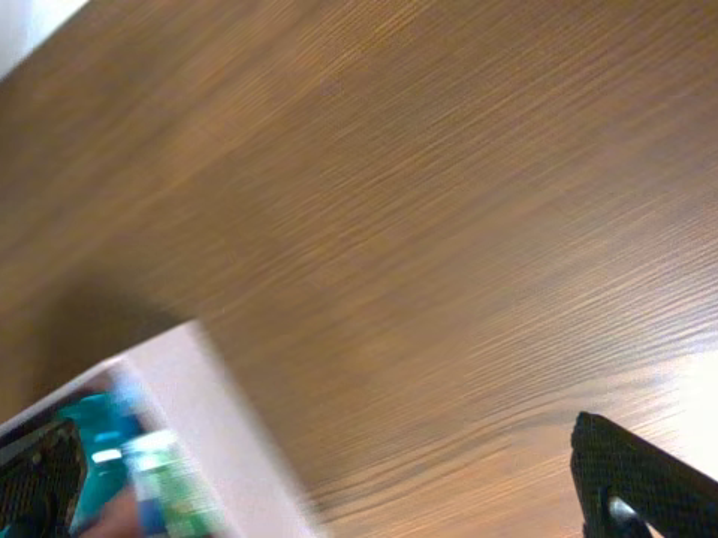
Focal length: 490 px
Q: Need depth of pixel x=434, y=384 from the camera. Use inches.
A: About 13.1 inches.
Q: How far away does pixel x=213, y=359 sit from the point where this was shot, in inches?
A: Around 13.8 inches.
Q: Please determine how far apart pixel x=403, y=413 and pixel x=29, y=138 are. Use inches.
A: 13.7 inches or so.
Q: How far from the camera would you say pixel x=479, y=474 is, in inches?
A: Roughly 13.3 inches from the viewpoint.
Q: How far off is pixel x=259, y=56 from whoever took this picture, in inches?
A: Somewhere near 12.6 inches.
